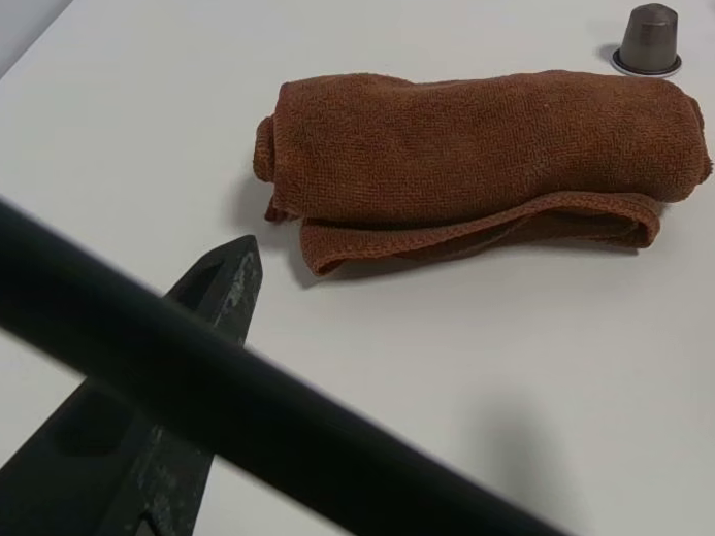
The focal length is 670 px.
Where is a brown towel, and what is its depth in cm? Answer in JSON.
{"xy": [482, 165], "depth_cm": 23.2}
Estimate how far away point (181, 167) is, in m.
0.298
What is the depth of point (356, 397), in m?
0.209
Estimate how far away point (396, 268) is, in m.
0.248
